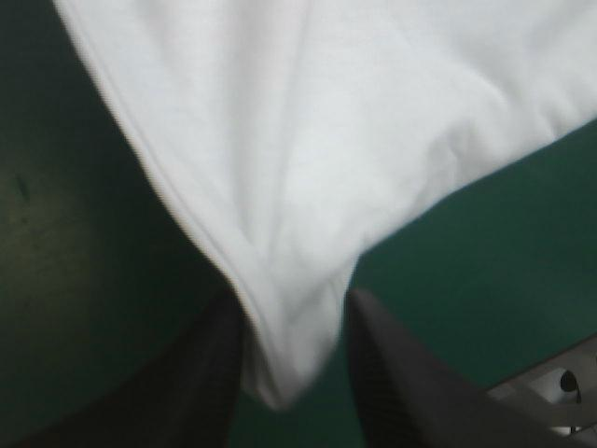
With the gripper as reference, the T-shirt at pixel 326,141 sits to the right.
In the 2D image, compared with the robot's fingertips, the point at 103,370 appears lower.
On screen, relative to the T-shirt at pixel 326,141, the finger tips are lower.
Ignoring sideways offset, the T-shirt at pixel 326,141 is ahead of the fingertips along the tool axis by 2.8 inches.
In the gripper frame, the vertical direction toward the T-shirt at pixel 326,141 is up.
